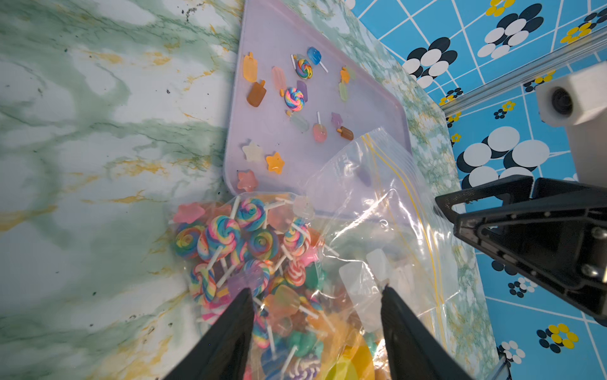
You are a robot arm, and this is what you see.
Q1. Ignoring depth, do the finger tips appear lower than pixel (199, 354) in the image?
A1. no

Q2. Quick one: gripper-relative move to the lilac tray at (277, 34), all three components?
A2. 5.0 cm left, 12.0 cm up and 27.5 cm forward

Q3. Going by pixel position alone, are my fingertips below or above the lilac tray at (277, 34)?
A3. below

